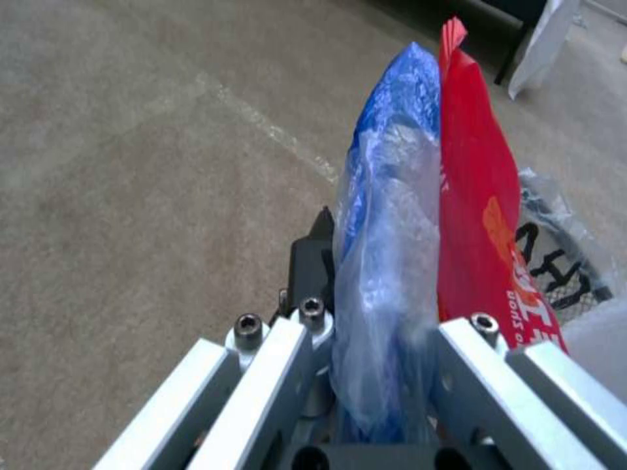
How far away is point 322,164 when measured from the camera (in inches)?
27.47

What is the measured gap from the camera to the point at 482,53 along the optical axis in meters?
1.413

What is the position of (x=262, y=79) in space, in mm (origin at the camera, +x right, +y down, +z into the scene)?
(-135, -311, 844)

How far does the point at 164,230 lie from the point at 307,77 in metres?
0.579

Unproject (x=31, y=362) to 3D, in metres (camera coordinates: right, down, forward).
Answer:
(-0.319, 0.109, 0.354)

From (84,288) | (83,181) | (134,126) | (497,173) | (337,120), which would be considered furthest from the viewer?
(337,120)

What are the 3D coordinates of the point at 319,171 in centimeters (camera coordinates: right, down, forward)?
(1.5, -10.2, 68.1)

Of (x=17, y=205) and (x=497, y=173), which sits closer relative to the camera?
(x=497, y=173)

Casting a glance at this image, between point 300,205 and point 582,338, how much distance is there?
500 mm

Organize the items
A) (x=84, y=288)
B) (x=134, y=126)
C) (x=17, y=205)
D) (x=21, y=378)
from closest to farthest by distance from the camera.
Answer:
(x=21, y=378)
(x=84, y=288)
(x=17, y=205)
(x=134, y=126)

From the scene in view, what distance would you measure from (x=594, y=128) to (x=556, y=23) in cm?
41.8

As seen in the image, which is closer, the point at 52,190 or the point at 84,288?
the point at 84,288

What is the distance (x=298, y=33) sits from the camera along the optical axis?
107.8 centimetres

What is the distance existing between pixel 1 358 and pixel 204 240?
0.252 metres

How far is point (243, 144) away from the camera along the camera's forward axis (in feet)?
2.188

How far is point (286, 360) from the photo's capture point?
0.078 metres

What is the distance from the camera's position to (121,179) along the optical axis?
533 mm

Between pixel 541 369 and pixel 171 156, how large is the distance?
0.626m

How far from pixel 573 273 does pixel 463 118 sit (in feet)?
0.462

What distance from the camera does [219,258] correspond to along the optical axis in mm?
494

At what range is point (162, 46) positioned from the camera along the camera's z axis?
0.809 m

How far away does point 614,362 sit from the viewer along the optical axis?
123mm

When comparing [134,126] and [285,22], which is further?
[285,22]
